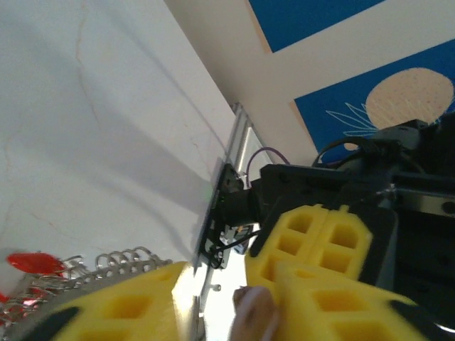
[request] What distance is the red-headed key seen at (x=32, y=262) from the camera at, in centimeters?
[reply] About 23.1 centimeters from the camera.
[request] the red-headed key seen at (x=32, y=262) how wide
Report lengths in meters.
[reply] Something like 0.017 meters.
